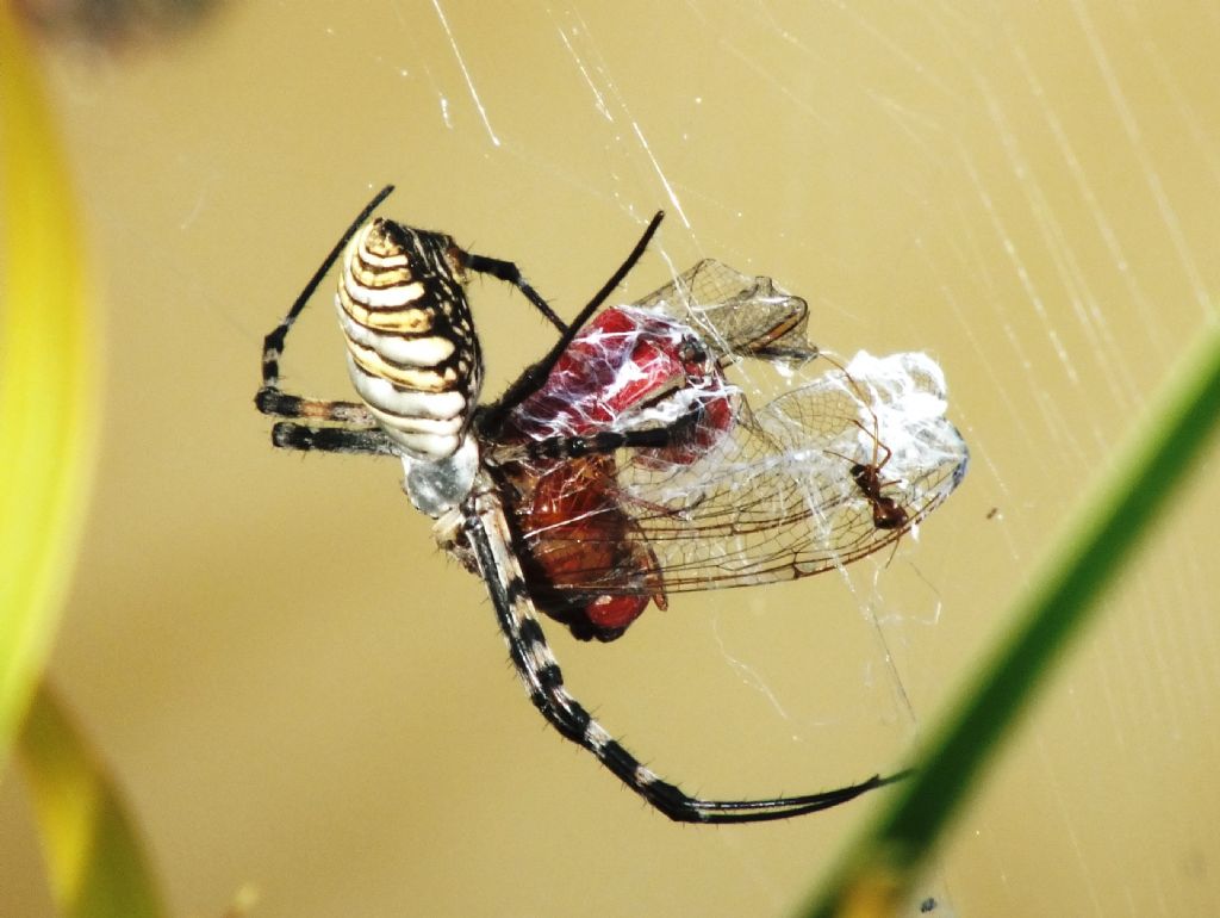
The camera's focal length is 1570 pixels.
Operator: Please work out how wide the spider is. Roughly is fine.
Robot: 25 mm
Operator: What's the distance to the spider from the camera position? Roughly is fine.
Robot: 93 mm
